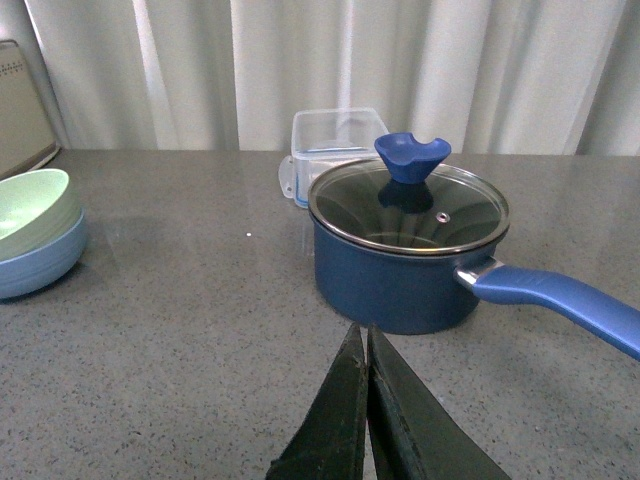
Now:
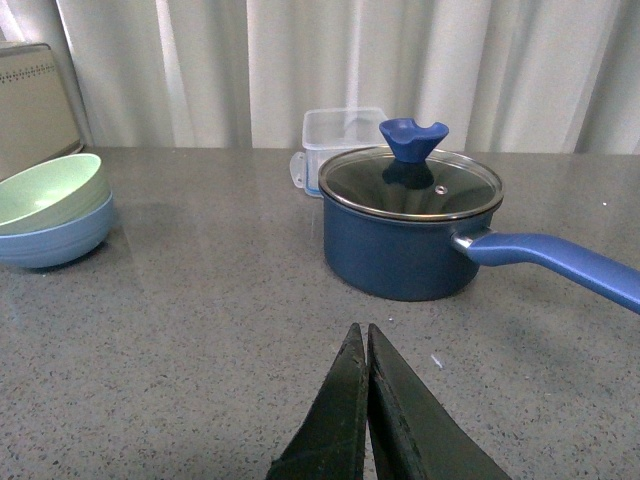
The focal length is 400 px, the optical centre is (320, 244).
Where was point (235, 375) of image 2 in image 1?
[217, 430]
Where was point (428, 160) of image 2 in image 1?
[427, 178]
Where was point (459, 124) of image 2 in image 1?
[457, 124]
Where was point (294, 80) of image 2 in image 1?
[283, 79]
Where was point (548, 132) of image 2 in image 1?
[549, 133]
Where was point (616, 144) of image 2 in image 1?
[618, 144]
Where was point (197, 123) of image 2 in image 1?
[180, 124]
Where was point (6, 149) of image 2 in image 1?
out of view
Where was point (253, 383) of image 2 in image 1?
[237, 440]
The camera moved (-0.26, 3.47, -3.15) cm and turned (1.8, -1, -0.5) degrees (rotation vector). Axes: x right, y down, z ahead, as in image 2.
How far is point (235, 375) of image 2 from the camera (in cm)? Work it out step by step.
In image 1: (217, 430)
Lens distortion: small
With the camera's turn undone = (217, 430) rotated by (-1.8, 1, 0.5) degrees = (221, 444)
Parallax in y = 444 - 375 = 69 px
Pixels from centre = 444 - 244 = 200 px
Depth = (focal length · move down - pixels from centre · move ahead) / parallax = (400 · 3.47 - 200 · (-3.15)) / 69 = (1388 - (-630)) / 69 = 2018 / 69 = 29.2 cm
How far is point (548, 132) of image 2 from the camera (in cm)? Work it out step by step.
In image 1: (549, 133)
Lens distortion: small
With the camera's turn undone = (549, 133) rotated by (-1.8, 1, 0.5) degrees = (557, 147)
Parallax in y = 147 - 132 = 15 px
Pixels from centre = 147 - 244 = -97 px
Depth = (focal length · move down - pixels from centre · move ahead) / parallax = (400 · 3.47 - (-97) · (-3.15)) / 15 = (1388 - 305.55) / 15 = 1082.45 / 15 = 72.2 cm
